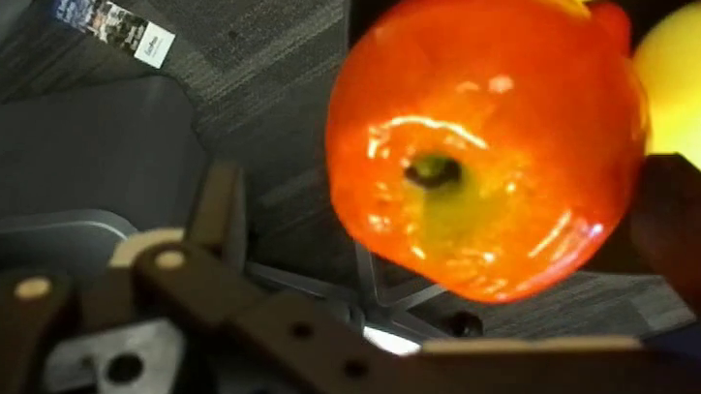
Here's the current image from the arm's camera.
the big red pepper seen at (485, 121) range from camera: 14.0cm
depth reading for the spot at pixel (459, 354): 9.5cm
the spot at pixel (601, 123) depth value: 14.6cm
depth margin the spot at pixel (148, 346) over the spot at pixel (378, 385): 2.6cm
